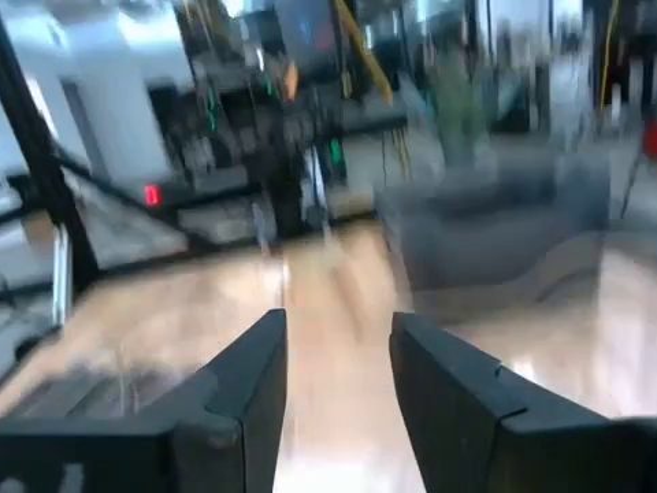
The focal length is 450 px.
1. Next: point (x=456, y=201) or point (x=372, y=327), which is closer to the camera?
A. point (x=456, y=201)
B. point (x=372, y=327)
B
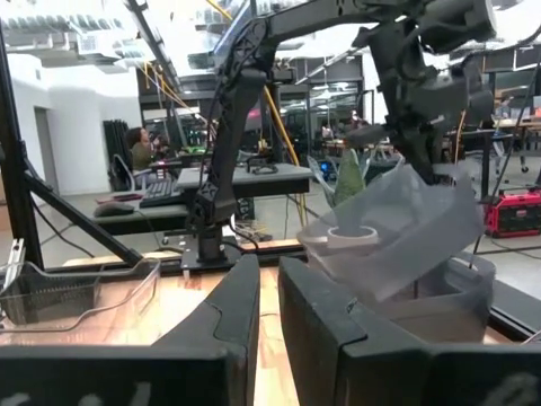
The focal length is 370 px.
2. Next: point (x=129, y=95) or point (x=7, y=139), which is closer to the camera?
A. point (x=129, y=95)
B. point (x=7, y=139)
B
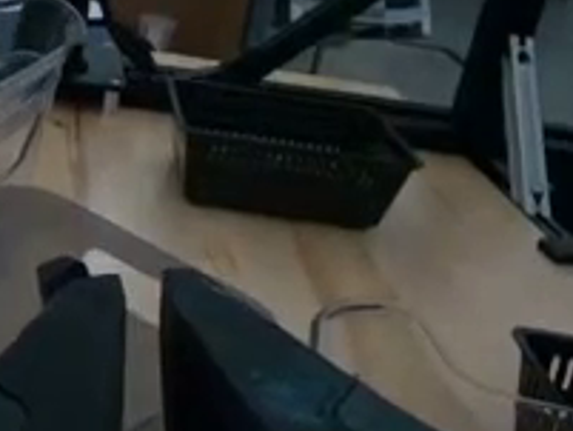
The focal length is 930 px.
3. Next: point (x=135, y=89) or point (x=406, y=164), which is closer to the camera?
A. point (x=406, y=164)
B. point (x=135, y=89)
A
